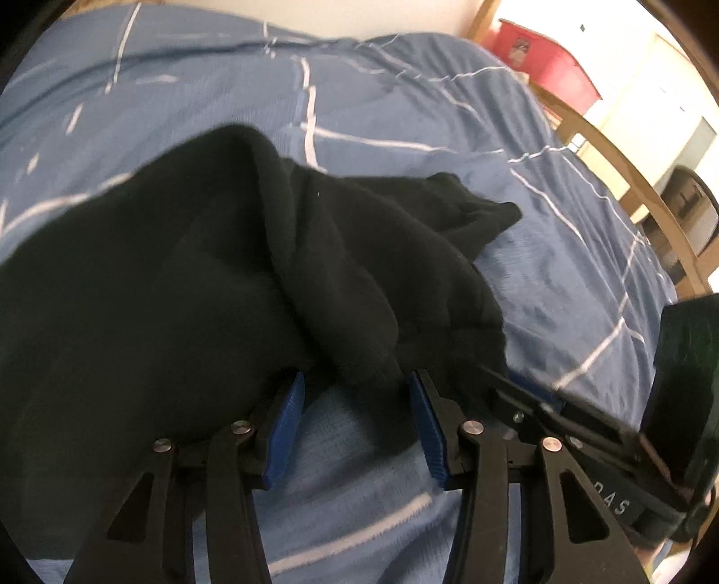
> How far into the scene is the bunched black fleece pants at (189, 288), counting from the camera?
9.9 centimetres.
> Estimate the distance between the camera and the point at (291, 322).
11.0 centimetres.
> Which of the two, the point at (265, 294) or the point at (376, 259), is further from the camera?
The point at (376, 259).
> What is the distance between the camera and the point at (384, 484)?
10.9 centimetres.
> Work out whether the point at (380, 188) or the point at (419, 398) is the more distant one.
The point at (380, 188).
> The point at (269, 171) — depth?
10.9 centimetres.
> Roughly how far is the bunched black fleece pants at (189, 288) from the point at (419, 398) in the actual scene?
10.1 centimetres.
